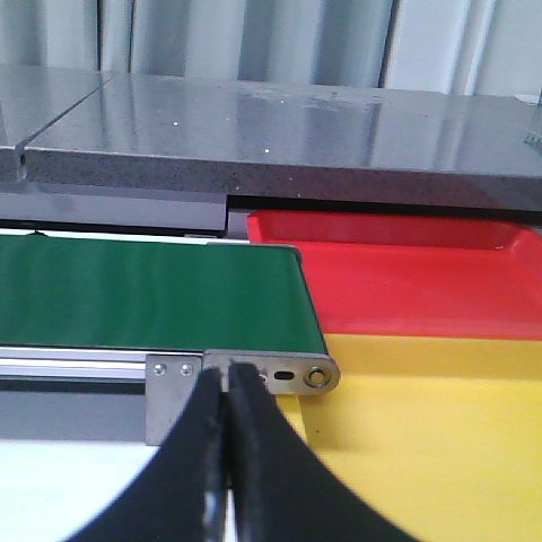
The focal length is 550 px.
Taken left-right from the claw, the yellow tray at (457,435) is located 14.9 centimetres right.
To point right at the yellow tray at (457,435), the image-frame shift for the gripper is down.
